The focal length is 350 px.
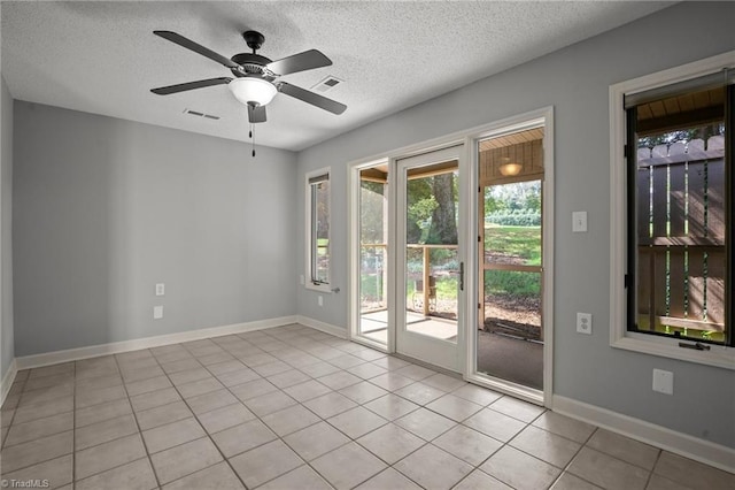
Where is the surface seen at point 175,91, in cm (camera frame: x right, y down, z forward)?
(-130, -104, 237)

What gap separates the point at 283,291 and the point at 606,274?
422 centimetres

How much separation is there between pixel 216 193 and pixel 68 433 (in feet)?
10.1

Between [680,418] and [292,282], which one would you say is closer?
[680,418]

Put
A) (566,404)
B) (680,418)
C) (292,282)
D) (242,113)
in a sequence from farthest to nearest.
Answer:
(292,282)
(242,113)
(566,404)
(680,418)

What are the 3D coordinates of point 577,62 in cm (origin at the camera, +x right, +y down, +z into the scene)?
(149, -129, 250)

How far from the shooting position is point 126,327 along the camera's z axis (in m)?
4.05

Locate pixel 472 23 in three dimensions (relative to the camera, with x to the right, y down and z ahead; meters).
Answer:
(0.68, -1.42, 2.26)

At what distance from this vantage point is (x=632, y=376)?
7.37 ft

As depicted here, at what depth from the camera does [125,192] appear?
13.3 feet

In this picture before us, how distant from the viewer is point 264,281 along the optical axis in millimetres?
5199

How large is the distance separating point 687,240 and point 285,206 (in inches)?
182

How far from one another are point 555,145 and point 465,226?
96 cm

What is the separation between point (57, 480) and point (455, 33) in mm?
3504

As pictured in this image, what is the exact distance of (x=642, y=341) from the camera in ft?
7.27

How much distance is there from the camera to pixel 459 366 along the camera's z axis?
10.8 feet

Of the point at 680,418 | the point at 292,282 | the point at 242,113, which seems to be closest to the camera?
the point at 680,418

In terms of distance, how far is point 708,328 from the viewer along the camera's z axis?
81.5 inches

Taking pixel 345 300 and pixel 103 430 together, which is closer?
pixel 103 430

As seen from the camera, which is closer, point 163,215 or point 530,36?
point 530,36

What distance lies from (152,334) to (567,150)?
472 centimetres

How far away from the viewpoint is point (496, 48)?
2.56m

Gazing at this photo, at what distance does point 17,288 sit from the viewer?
11.3 ft
